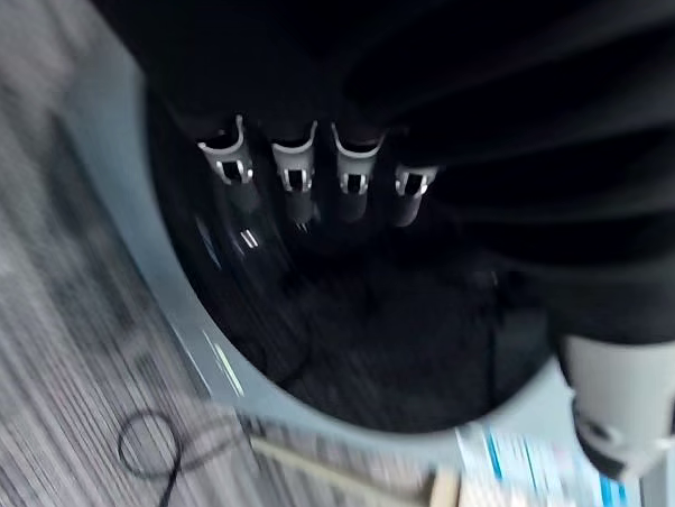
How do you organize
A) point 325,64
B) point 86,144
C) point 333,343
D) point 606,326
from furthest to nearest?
point 86,144 → point 333,343 → point 606,326 → point 325,64

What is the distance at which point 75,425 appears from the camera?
1.691 ft

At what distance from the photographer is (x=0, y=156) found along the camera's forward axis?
0.491 metres

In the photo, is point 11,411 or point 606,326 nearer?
point 606,326

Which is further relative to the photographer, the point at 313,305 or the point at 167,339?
the point at 167,339

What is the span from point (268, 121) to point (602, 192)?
6.7cm

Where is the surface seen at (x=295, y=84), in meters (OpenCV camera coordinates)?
(-0.008, -0.030, 0.063)

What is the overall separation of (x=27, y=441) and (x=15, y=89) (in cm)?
50.2

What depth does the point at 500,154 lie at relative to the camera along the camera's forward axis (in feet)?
0.214

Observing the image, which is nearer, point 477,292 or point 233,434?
point 477,292

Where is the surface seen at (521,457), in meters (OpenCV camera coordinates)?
(0.166, 0.183, 0.295)

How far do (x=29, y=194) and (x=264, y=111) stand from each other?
24.37 inches

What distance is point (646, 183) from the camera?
59mm

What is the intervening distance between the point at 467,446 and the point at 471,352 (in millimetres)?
113

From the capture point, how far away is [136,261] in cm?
60.6

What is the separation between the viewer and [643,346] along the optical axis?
0.372 feet

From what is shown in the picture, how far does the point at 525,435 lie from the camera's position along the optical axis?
28.4 centimetres

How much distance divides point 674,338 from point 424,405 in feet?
0.874

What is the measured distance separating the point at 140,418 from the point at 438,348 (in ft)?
1.777

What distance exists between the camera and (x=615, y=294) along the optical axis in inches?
3.97

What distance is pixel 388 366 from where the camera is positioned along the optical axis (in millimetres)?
354

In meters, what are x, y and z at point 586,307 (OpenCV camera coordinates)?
(0.085, 0.019, 0.113)

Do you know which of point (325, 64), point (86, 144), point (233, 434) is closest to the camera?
point (325, 64)
